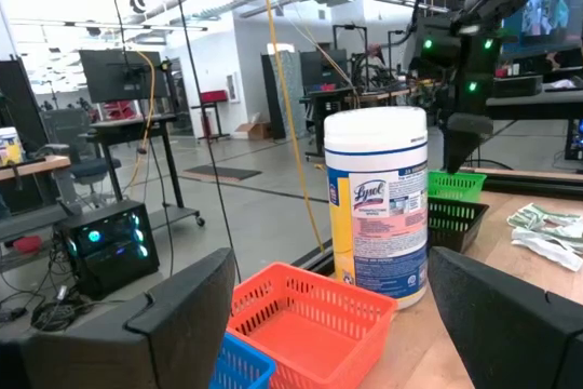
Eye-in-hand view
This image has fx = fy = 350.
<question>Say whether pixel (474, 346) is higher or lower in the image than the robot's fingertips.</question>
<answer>In the image, pixel (474, 346) appears lower than the robot's fingertips.</answer>
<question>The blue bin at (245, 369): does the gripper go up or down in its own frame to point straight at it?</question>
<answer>In the gripper frame, pointing straight at the blue bin at (245, 369) requires the gripper to move down.</answer>
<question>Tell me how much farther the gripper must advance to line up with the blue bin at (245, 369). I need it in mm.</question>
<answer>Depth-wise, along the approach, the blue bin at (245, 369) lies in front of the fingers by 112 mm.</answer>
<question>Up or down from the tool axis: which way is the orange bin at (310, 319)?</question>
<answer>In the gripper's own frame, the vertical direction toward the orange bin at (310, 319) is down.</answer>
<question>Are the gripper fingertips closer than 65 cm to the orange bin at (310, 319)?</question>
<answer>yes</answer>
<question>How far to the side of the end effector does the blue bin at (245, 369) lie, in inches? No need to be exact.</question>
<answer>The lateral offset of the blue bin at (245, 369) from the gripper fingertips is 2 in left.</answer>
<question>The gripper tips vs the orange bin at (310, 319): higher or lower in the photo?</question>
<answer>In the photo, the gripper tips appear higher than the orange bin at (310, 319).</answer>
